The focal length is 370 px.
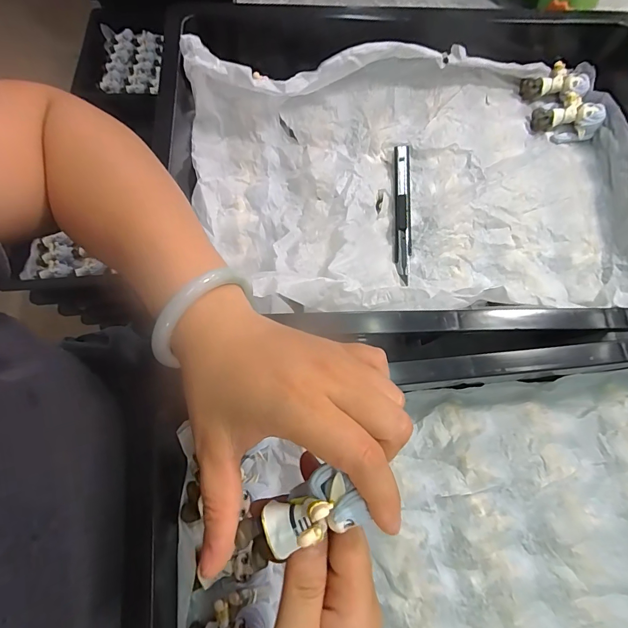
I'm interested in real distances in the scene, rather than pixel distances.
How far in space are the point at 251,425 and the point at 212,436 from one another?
0.020 meters

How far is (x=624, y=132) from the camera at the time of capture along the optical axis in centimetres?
34.3

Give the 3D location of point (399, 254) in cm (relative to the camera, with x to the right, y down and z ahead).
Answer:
(7.9, -5.5, 33.7)

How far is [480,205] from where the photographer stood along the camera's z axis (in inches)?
13.26

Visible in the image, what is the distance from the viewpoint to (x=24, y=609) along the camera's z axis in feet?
0.526

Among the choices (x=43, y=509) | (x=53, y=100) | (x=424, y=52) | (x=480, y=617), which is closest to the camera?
(x=43, y=509)

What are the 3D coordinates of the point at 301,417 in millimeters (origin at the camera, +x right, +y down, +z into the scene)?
(-5, 41, 145)

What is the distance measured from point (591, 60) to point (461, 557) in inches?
18.82

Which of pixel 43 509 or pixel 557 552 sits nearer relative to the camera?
pixel 43 509

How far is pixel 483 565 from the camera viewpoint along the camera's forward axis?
27.7cm

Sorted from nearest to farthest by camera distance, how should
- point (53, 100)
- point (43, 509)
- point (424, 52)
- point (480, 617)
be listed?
point (43, 509), point (53, 100), point (480, 617), point (424, 52)

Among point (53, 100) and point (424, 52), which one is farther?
point (424, 52)

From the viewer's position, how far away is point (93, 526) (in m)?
0.201

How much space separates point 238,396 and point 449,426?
0.213 metres

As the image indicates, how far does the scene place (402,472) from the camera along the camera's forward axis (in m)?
0.289

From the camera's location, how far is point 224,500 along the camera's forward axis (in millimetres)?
154

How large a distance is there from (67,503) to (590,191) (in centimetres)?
47.8

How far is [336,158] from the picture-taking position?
356mm

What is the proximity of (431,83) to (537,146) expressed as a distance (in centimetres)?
12.5

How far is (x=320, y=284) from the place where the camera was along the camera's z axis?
27.0 centimetres

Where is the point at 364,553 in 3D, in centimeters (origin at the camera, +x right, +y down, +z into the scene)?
(2.3, 10.9, 16.7)

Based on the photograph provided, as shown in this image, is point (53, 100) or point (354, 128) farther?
point (354, 128)

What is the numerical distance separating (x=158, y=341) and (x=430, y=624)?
0.890 feet
